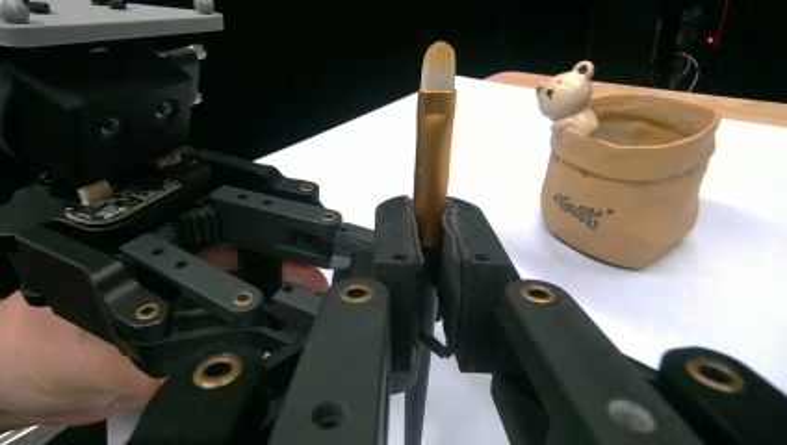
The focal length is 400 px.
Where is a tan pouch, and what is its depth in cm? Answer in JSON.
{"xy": [624, 171], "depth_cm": 19.7}
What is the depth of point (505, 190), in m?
0.323
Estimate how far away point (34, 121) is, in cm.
10.7
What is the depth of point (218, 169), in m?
0.157
